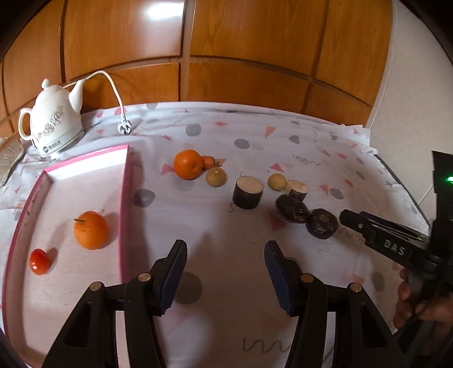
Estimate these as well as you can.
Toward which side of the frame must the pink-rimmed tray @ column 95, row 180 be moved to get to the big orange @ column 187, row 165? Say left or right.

Right

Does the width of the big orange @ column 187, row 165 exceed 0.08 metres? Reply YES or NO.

NO

